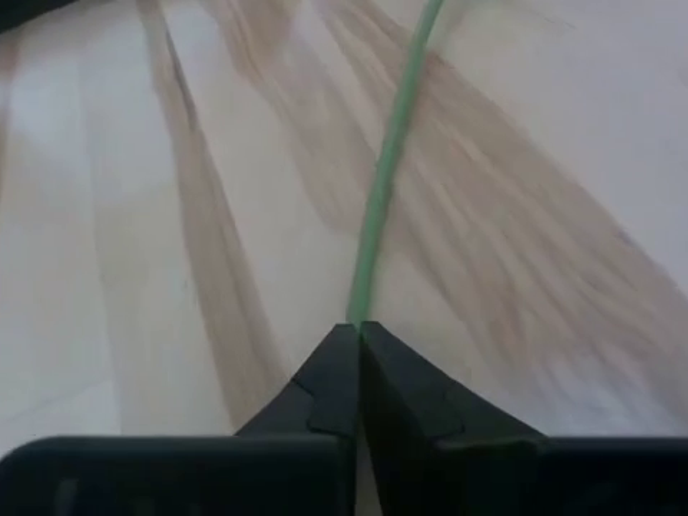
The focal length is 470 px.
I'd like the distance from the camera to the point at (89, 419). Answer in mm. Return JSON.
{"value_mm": 113}

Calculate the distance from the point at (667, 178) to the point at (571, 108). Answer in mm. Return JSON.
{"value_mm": 31}

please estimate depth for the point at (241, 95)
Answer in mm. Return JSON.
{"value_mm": 160}

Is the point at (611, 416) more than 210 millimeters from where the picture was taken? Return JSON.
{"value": false}

